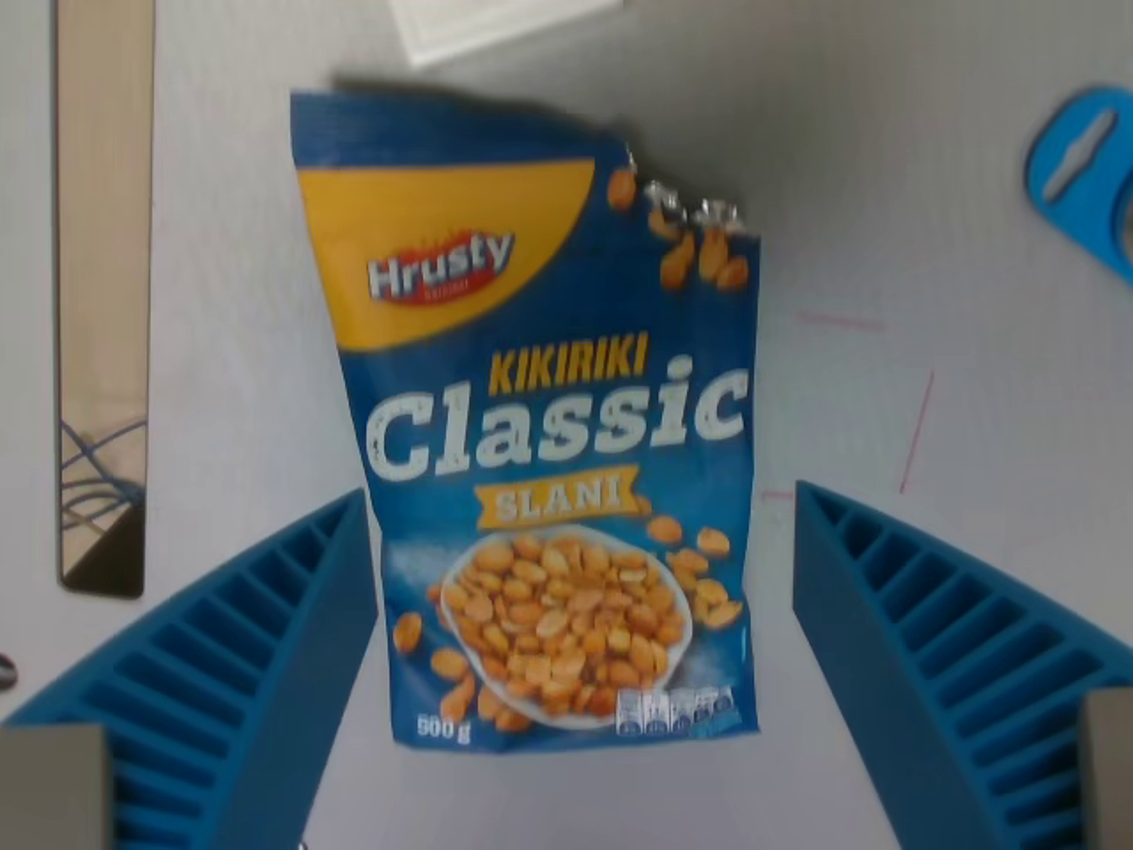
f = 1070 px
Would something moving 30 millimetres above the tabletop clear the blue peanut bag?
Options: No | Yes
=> No
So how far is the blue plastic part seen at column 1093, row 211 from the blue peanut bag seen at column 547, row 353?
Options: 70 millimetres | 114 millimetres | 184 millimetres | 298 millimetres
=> 184 millimetres
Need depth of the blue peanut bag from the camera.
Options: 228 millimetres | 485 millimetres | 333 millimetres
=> 333 millimetres
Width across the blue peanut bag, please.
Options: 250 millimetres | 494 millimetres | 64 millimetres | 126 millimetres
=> 126 millimetres
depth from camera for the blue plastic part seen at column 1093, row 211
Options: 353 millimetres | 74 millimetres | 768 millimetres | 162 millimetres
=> 353 millimetres
